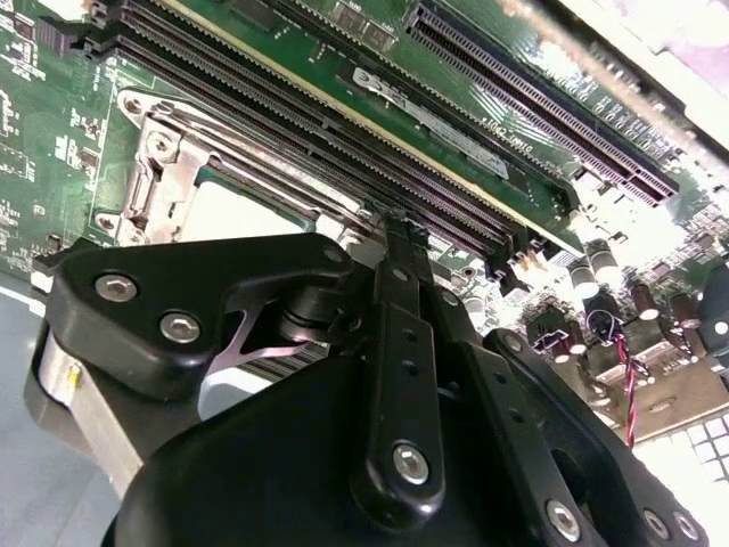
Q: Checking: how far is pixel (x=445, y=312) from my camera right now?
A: about 0.114 m
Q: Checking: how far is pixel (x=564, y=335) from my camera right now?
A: about 0.171 m
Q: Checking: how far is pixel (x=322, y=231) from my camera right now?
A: about 0.158 m
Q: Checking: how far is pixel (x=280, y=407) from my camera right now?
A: about 0.070 m
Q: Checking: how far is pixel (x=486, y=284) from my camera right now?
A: about 0.173 m
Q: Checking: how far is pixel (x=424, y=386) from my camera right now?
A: about 0.079 m
